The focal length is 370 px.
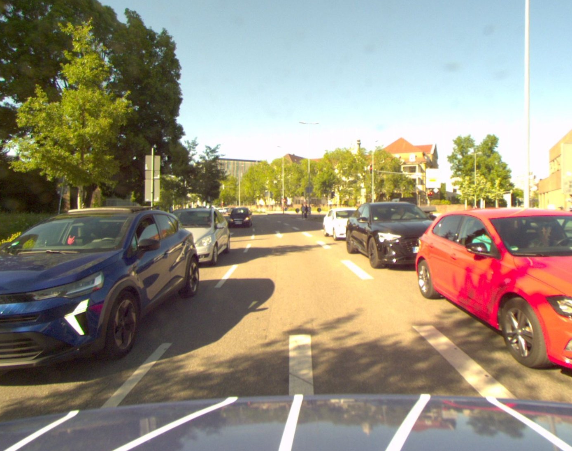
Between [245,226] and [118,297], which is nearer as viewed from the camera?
[118,297]

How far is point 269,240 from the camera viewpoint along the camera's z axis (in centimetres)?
1892

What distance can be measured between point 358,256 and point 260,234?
11148mm

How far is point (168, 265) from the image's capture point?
556cm

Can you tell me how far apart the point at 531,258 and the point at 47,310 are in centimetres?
529

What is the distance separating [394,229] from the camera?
895 cm

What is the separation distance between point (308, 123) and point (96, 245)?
44265 mm

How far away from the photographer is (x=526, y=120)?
13387 mm

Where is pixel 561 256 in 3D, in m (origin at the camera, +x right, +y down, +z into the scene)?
(3.46, 0.39, 4.61)

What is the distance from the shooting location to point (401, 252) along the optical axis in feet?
26.4

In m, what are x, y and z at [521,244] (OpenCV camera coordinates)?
(3.52, 0.28, 5.47)

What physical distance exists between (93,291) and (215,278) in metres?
5.46

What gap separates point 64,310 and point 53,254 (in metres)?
2.30

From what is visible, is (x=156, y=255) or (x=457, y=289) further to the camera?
(x=156, y=255)

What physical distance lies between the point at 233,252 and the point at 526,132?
463 inches

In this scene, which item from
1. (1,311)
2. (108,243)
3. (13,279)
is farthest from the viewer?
(108,243)

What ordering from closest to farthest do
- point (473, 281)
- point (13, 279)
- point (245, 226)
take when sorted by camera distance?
point (13, 279) < point (473, 281) < point (245, 226)

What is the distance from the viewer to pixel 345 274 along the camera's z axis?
358 inches

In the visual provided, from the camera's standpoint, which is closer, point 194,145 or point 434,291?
point 434,291

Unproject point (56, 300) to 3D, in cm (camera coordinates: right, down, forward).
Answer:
(-201, 65, 341)

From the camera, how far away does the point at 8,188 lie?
35680mm

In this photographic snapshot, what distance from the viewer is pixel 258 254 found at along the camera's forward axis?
13450 millimetres

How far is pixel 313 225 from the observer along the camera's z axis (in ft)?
99.5
